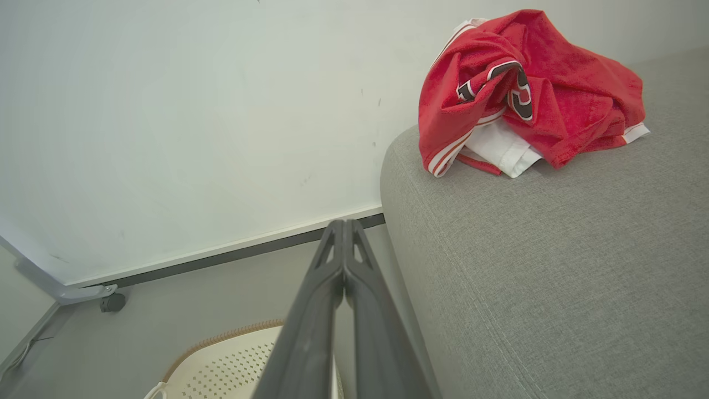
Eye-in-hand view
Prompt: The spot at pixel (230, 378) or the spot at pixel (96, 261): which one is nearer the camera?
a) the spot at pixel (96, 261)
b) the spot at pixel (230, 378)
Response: b) the spot at pixel (230, 378)

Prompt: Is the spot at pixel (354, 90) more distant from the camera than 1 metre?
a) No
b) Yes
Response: a) No

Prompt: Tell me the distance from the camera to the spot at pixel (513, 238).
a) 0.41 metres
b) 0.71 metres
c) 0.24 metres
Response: c) 0.24 metres

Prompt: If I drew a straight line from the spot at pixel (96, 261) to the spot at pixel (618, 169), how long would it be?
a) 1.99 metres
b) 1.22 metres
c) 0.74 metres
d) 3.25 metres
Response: b) 1.22 metres

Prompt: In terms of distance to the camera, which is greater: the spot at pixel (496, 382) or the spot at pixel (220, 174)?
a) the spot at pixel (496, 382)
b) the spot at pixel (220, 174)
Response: b) the spot at pixel (220, 174)

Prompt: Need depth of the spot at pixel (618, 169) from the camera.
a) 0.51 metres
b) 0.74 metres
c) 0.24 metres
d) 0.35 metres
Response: c) 0.24 metres

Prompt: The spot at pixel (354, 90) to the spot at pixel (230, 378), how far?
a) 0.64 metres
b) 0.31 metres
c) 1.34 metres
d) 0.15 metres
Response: a) 0.64 metres

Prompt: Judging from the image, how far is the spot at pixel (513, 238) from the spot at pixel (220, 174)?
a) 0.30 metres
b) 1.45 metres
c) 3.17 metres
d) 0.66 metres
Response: d) 0.66 metres

